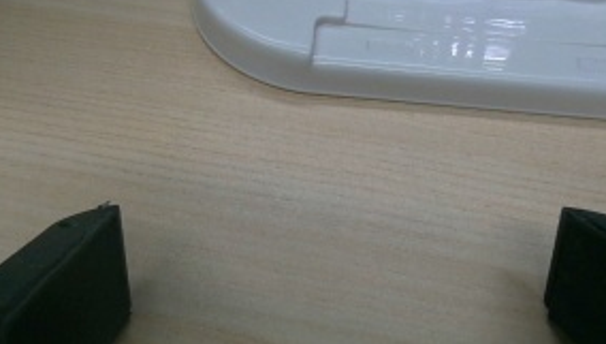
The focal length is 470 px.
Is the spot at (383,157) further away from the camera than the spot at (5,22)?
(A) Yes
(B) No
B

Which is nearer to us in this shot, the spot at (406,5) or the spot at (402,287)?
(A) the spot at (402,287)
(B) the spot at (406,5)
A

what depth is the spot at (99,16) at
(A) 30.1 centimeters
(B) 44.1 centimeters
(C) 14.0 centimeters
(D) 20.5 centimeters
C

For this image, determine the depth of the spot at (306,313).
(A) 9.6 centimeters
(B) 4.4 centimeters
A

